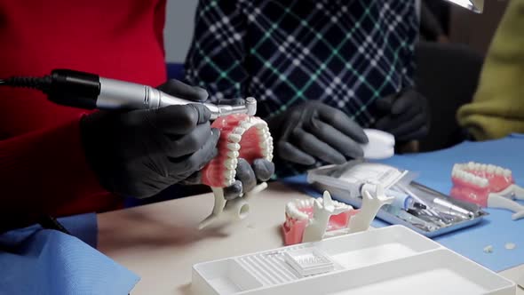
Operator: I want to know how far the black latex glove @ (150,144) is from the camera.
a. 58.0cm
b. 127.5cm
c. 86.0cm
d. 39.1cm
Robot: c
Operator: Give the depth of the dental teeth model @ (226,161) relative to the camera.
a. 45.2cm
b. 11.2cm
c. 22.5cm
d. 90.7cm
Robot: d
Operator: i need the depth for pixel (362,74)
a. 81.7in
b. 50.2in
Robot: b
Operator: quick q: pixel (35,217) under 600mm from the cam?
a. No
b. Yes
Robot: a
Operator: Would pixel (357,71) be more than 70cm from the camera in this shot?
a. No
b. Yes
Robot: b
